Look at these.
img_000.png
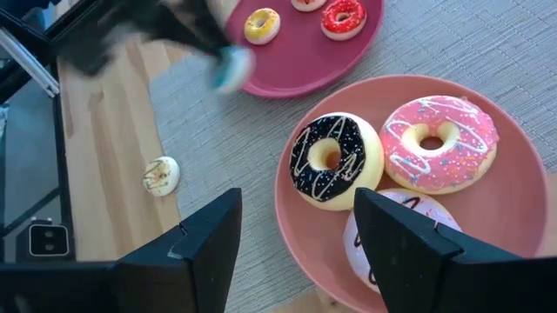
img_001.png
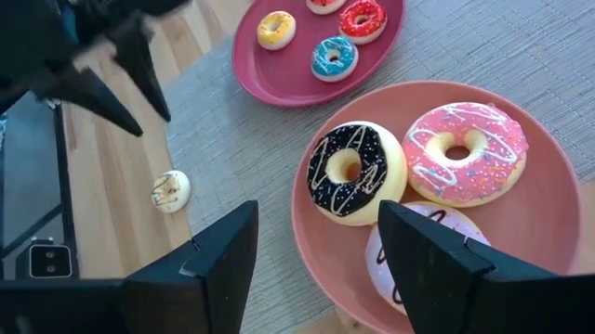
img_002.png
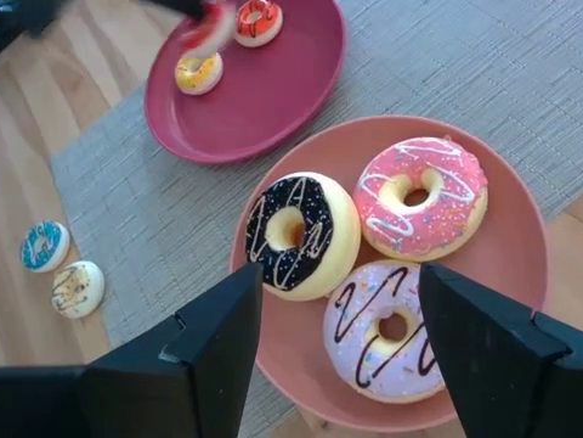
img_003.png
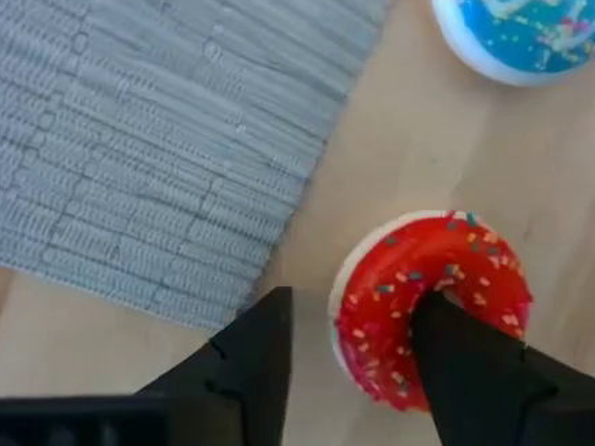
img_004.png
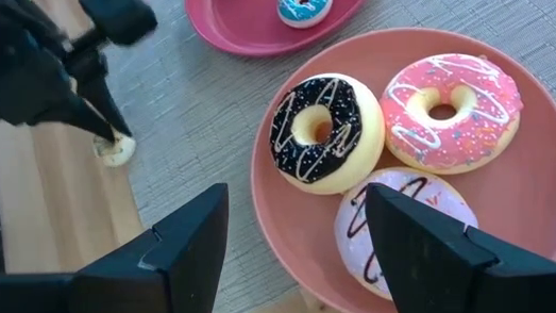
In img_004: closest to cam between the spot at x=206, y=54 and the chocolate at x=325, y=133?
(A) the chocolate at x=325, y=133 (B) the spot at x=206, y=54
(A) the chocolate at x=325, y=133
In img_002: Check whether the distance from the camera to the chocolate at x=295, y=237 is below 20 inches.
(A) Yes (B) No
(A) Yes
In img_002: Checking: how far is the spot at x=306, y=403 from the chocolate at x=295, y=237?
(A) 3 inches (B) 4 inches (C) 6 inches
(B) 4 inches
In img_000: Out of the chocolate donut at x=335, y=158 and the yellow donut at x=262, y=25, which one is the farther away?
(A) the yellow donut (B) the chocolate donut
(A) the yellow donut
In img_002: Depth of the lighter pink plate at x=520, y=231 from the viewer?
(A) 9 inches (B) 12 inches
(A) 9 inches
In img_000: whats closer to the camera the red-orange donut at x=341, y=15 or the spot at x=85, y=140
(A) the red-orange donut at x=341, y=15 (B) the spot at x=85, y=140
(A) the red-orange donut at x=341, y=15
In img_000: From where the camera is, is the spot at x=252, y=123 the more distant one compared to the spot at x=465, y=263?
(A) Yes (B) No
(A) Yes
